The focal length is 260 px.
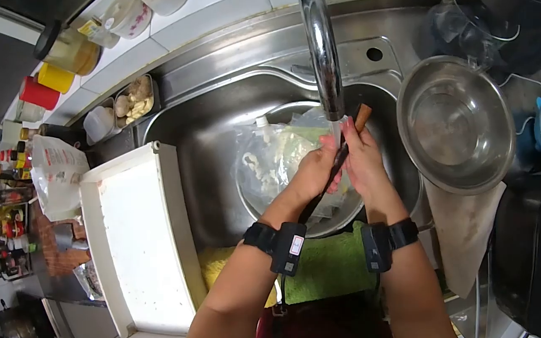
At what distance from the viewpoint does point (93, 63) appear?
1.591 feet

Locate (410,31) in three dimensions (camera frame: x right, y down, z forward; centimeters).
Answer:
(33.3, -35.7, 51.4)

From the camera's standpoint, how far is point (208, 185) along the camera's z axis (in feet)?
2.490

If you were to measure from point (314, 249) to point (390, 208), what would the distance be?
18.5 centimetres

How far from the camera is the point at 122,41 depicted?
0.470m

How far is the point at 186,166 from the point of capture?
2.408 feet

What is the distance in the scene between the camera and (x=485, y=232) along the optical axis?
372mm

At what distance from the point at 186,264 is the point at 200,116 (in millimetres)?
411

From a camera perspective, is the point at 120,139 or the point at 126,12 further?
the point at 120,139

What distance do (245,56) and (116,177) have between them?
0.431 metres

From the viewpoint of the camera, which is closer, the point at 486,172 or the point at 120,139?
the point at 486,172

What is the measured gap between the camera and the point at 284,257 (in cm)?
31.0

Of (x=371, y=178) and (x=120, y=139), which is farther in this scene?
(x=120, y=139)

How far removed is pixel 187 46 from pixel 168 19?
0.288 feet

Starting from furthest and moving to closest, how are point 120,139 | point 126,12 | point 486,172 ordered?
point 120,139, point 126,12, point 486,172

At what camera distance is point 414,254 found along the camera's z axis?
0.307 m

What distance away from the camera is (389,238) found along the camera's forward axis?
325 millimetres

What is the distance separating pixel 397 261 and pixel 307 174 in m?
0.190

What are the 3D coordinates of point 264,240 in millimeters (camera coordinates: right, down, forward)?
(-9, 98, 345)

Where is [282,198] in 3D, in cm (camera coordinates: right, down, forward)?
(1.9, 4.5, 39.2)

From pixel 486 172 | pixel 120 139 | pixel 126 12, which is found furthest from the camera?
pixel 120 139

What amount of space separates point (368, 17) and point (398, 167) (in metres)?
0.404

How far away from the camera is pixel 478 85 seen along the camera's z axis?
0.362 metres
